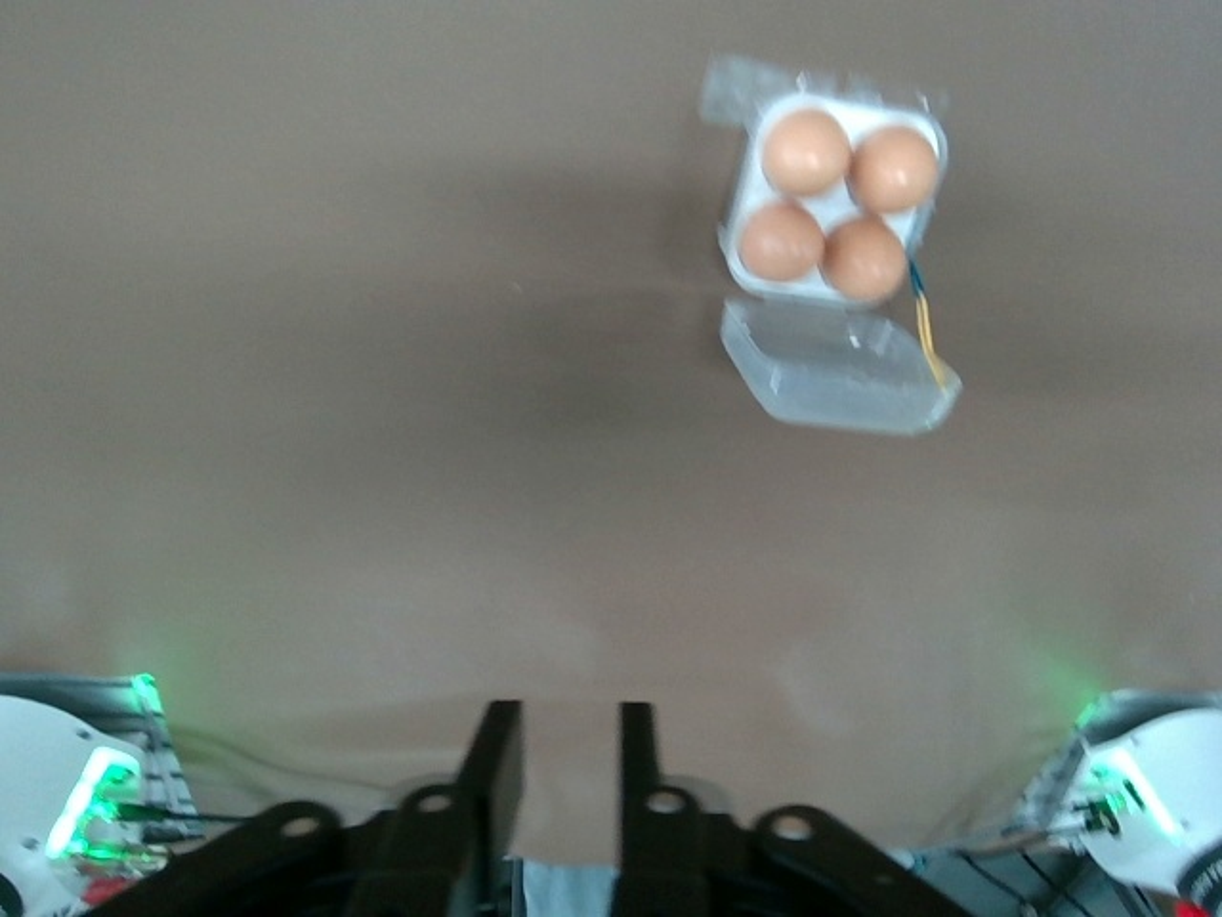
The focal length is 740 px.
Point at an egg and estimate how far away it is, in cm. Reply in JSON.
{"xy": [804, 157], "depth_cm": 35.9}
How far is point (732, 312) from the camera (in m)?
0.409
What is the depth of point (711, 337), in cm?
45.6
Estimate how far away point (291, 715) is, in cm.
61.2
